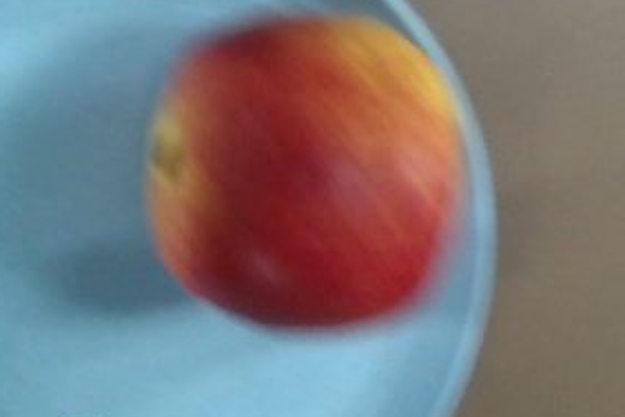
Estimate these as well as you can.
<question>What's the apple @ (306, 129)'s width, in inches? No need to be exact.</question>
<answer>3</answer>
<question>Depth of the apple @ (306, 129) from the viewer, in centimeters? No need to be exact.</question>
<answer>17</answer>
